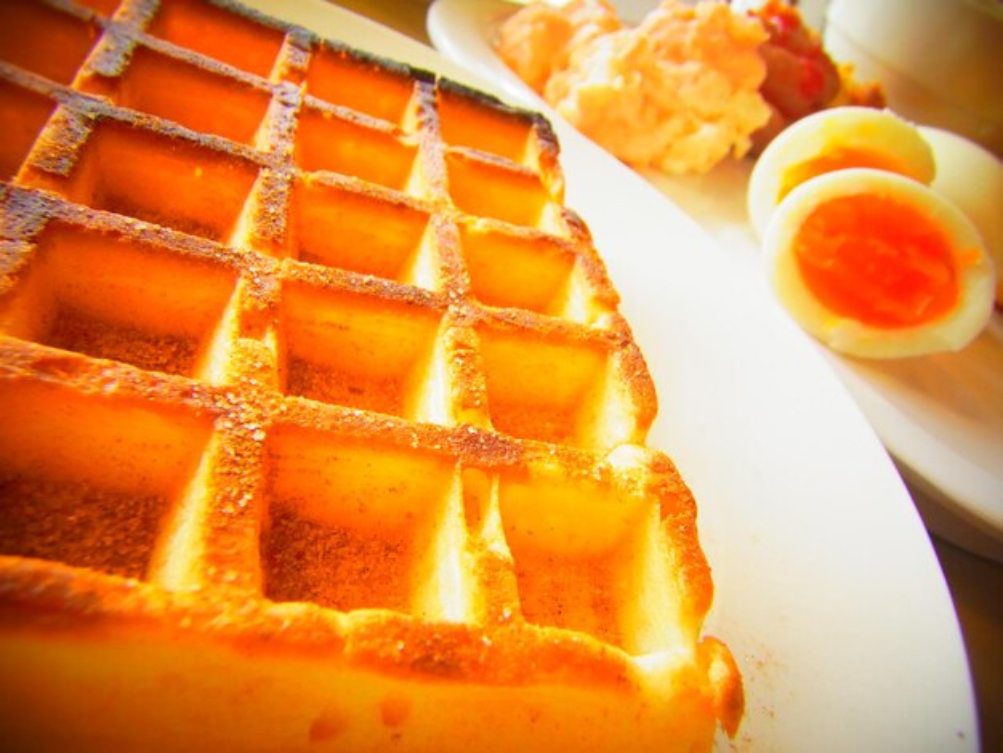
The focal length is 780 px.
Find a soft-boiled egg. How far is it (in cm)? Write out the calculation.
Pixel: (878, 265)
Edge pixels: (768, 223), (992, 308)
Span in pixels = √((992 - 768)² + (308 - 223)²) = 240 px
Real span ≈ 4.8 cm
Distance from the camera = focal length × real span / span in pixels = 780 × 4.8 / 240 = 15.6 cm
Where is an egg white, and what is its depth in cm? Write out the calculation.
Pixel: (856, 329)
Edge pixels: (766, 226), (992, 310)
Span in pixels = √((992 - 766)² + (310 - 226)²) = 241 px
Real span ≈ 4.9 cm
Distance from the camera = focal length × real span / span in pixels = 780 × 4.9 / 241 = 15.9 cm
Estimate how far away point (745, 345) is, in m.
0.15
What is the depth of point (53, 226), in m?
0.09
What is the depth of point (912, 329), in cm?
15.9
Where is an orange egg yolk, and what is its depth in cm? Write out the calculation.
Pixel: (877, 261)
Edge pixels: (800, 229), (957, 295)
Span in pixels = √((957 - 800)² + (295 - 229)²) = 170 px
Real span ≈ 3.4 cm
Distance from the camera = focal length × real span / span in pixels = 780 × 3.4 / 170 = 15.6 cm
